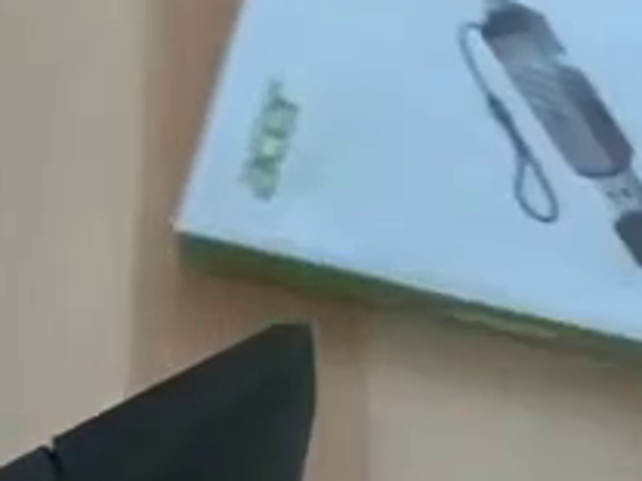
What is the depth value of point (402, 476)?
approximately 16.8cm
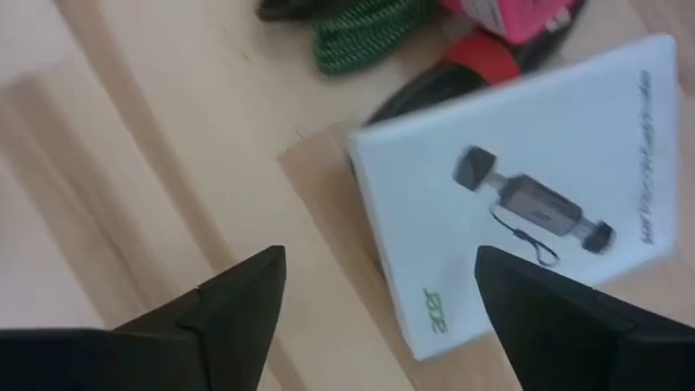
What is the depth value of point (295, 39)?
approximately 14.6cm
